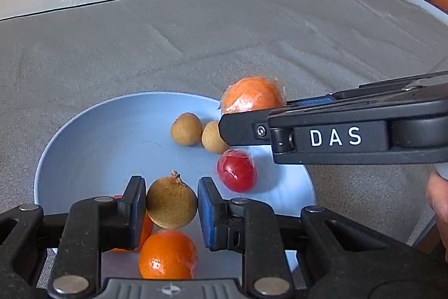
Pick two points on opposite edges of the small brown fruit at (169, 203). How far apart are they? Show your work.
Physical size ≈ 2.2 cm
Edge pixels: (151, 219), (190, 187)
Size in the image = sqrt((190 - 151)^2 + (219 - 187)^2) = 50 px
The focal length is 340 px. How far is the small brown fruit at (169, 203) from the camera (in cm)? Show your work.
Distance from the camera = focal length * physical size / size in the image = 340 * 2.2 / 50 = 15.0 cm
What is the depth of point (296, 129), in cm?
12.6
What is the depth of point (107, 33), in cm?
44.3
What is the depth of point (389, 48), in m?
0.54
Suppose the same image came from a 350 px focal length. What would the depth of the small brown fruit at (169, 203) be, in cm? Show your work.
Distance from the camera = focal length * physical size / size in the image = 350 * 2.2 / 50 = 15.4 cm
